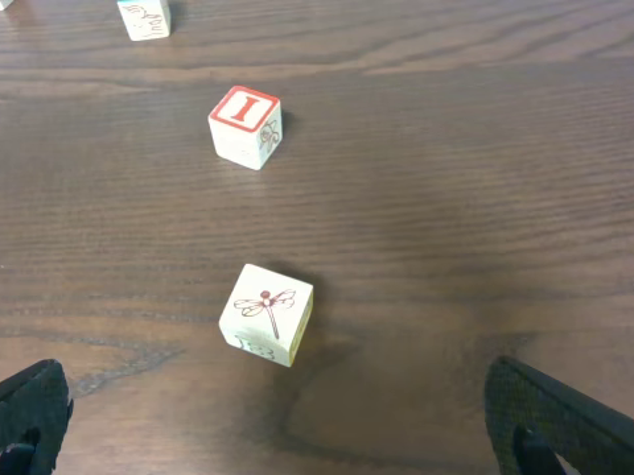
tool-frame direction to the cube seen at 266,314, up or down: Down.
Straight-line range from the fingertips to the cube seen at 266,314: 0.076 m.
